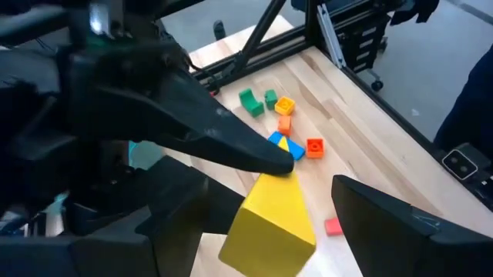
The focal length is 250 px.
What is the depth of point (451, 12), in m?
1.78
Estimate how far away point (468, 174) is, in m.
0.40
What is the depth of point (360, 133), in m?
0.50
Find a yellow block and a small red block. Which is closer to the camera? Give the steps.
Yellow block: pixel (267, 249), depth ≈ 8.1 cm
Small red block: pixel (333, 226), depth ≈ 40.3 cm
Compare the depths: 8.1 < 40.3
Answer: yellow block
